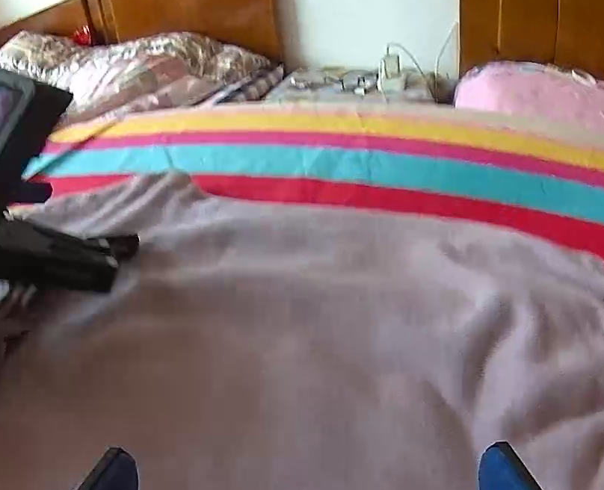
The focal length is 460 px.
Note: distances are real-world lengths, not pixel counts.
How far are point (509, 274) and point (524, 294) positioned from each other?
21 mm

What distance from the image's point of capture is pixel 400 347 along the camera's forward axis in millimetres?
206

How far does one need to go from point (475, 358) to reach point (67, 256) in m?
0.218

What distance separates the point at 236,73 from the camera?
142.1 cm

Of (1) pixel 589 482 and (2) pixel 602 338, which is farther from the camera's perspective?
(2) pixel 602 338

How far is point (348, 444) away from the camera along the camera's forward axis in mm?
170

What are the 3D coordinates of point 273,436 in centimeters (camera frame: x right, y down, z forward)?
(-1.2, 7.8, 17.8)

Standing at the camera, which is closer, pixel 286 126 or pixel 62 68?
pixel 286 126

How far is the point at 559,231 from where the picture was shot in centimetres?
29.3

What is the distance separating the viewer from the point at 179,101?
4.161 ft

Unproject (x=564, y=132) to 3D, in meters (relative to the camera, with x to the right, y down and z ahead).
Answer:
(0.283, -0.135, 0.440)

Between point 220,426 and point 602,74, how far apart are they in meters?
1.444

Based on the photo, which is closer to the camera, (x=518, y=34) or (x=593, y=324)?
(x=593, y=324)

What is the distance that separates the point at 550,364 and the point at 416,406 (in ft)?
0.206

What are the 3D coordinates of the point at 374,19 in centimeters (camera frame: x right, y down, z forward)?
(23.5, -78.1, 143.1)

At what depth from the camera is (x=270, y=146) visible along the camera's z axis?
0.448 meters

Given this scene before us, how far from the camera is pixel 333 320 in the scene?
22.7 cm

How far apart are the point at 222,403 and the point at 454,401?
10.2cm

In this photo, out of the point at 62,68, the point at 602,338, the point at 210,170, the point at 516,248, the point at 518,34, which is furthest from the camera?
the point at 62,68

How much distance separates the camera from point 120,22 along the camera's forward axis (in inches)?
63.28

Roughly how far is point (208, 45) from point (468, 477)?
5.274 feet

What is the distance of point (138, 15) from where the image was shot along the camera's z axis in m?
1.576

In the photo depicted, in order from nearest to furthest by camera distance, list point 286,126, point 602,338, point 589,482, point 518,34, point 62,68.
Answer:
point 589,482
point 602,338
point 286,126
point 518,34
point 62,68
